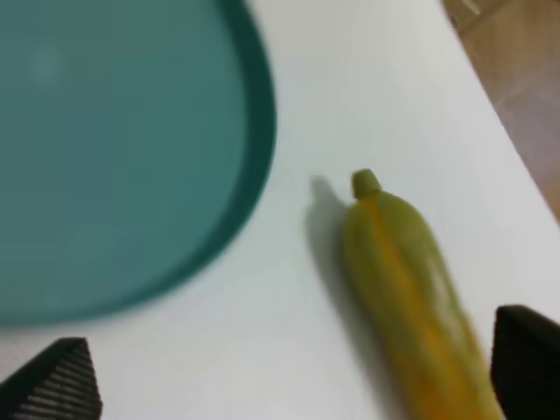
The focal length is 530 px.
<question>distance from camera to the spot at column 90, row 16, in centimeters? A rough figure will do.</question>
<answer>26 cm.</answer>
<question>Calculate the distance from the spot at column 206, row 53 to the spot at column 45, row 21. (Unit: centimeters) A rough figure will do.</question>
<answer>8 cm.</answer>
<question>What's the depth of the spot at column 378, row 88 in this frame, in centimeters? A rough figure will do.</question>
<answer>37 cm.</answer>
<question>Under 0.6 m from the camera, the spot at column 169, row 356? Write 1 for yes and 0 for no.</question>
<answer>1</answer>
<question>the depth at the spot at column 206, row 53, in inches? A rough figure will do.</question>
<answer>12 in.</answer>
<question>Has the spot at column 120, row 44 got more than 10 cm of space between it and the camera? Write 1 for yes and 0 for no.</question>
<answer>1</answer>
